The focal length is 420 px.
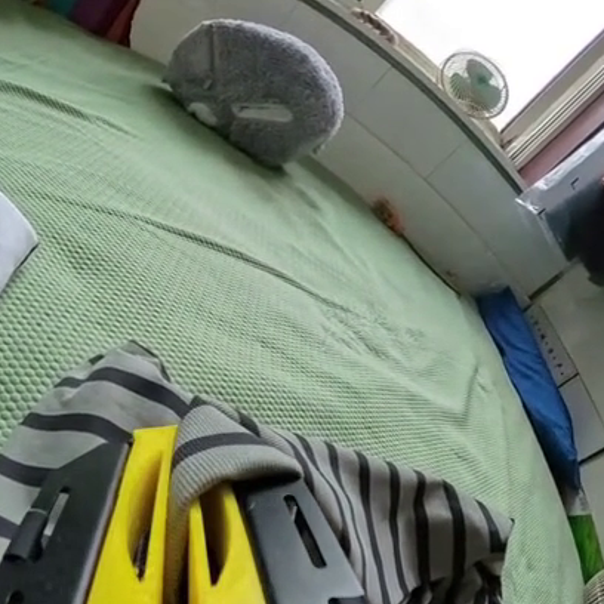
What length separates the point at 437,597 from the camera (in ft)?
1.090

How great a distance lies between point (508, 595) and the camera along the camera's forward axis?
47.7cm

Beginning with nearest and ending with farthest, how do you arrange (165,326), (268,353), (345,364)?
1. (165,326)
2. (268,353)
3. (345,364)

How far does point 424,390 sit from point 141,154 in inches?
23.08

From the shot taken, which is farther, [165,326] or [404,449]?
[404,449]

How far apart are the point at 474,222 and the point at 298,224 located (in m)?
0.968

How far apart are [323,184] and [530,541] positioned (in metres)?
1.033

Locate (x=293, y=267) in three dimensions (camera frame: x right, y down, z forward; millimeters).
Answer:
(-12, -55, 688)

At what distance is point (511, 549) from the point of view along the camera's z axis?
1.841 ft

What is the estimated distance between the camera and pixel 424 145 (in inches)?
56.95

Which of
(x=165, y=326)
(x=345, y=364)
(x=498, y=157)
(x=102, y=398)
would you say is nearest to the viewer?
(x=102, y=398)

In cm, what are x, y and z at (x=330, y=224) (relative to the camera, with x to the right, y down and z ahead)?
(7.0, -18.1, 101.5)

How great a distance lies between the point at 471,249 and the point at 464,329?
20.35 inches

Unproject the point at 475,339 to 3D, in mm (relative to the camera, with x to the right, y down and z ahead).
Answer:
(522, 82, 1252)

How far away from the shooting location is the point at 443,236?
159.5cm

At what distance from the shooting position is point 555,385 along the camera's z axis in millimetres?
1282

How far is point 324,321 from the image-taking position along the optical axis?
614 millimetres

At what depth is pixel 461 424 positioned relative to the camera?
71.9 cm

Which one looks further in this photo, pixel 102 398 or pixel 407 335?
pixel 407 335

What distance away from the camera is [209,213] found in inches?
24.63

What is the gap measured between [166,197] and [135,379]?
1.293 feet

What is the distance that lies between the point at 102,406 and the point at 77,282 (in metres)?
0.174

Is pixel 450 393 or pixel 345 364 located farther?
pixel 450 393
